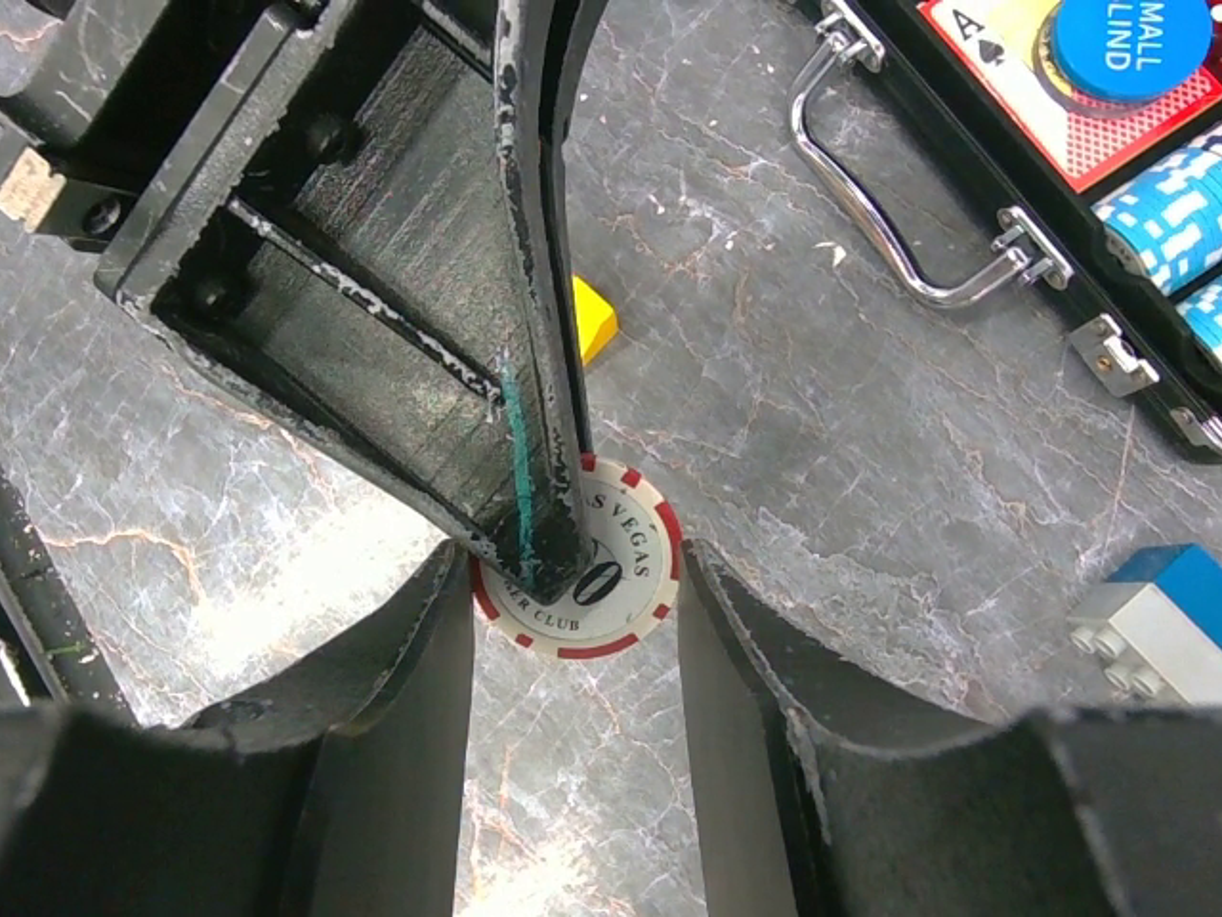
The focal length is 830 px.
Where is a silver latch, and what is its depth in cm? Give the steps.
Location: (1123, 371)
Edge pixels: (1085, 324), (1138, 389)
Span in pixels = sqrt((1138 - 1085)^2 + (389 - 324)^2) = 84 px
Real span ≈ 2.8 cm
Distance from the camera = focal length * real span / span in pixels = 830 * 2.8 / 84 = 27.7 cm
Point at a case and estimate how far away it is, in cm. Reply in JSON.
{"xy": [881, 46], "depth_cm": 29.6}
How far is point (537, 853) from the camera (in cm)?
29.9
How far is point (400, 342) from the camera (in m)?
0.129
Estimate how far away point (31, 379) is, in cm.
35.2
